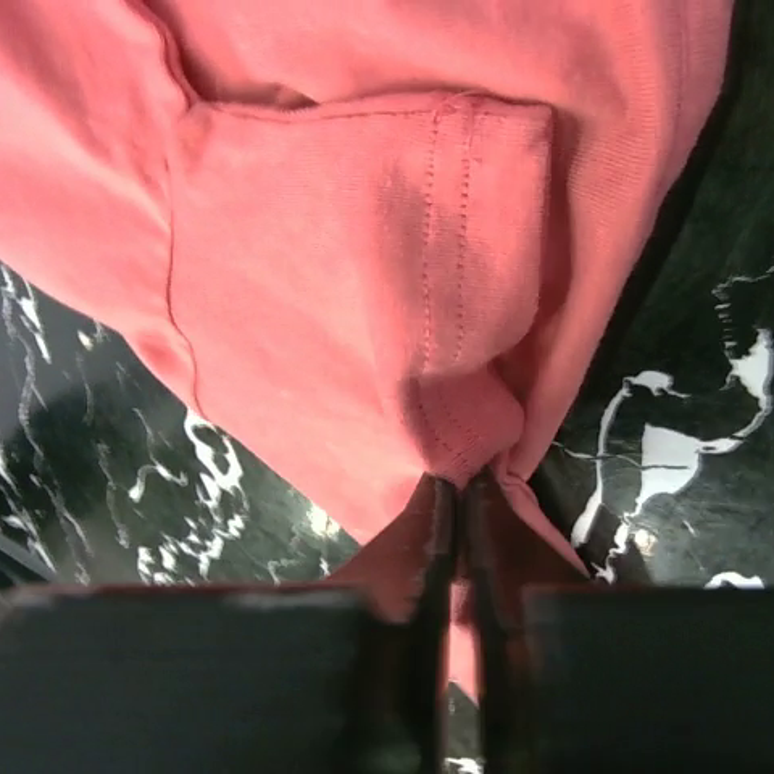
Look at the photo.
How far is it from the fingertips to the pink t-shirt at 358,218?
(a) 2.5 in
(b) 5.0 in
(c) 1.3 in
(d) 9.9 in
a
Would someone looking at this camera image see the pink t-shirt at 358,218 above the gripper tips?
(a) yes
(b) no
a
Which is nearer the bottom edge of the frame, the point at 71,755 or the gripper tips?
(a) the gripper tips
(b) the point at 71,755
b
